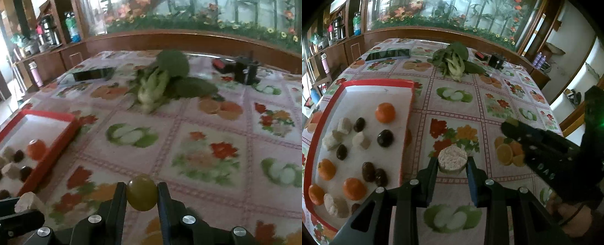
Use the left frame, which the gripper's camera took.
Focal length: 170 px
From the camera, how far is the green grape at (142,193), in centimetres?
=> The green grape at (142,193) sits about 10.4 centimetres away.
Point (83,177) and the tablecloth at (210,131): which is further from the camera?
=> The tablecloth at (210,131) is deeper.
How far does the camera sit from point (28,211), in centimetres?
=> Close to 9.8 centimetres.
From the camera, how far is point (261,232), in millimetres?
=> Depth: 123 millimetres.
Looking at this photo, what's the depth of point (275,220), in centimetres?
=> Roughly 12.9 centimetres.
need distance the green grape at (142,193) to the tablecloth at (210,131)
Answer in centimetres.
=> Just about 17.4 centimetres.
